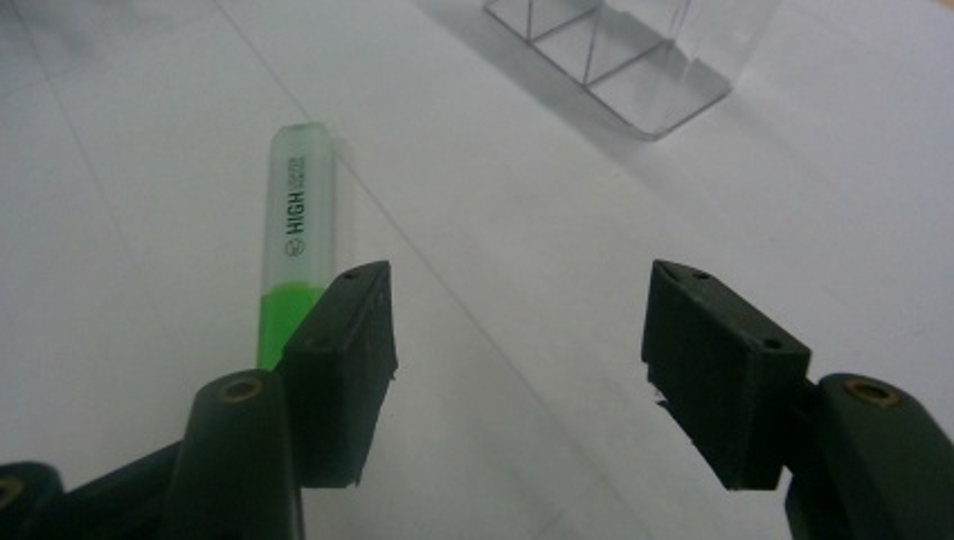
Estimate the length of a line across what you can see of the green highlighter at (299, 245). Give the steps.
True size ≈ 2.4 cm
Opposite edges: (266, 243), (333, 248)
Size in pixels = √((333 - 266)² + (248 - 243)²) = 67 px
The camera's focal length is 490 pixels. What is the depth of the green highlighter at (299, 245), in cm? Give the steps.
Depth = focal length × true size / size in pixels = 490 × 2.4 / 67 = 17.6 cm
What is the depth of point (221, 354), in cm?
17.2
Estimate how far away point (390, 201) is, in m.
0.202
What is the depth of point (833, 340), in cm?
16.8
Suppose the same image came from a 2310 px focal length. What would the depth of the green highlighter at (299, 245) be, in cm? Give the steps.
Depth = focal length × true size / size in pixels = 2310 × 2.4 / 67 = 82.7 cm
